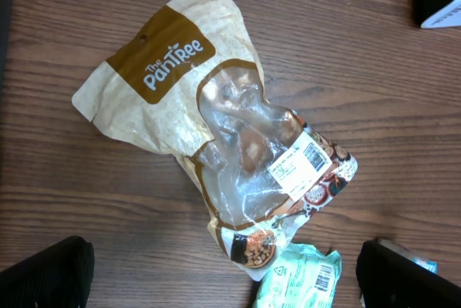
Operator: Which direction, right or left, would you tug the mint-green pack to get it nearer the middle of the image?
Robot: left
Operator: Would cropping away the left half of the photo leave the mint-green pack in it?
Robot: yes
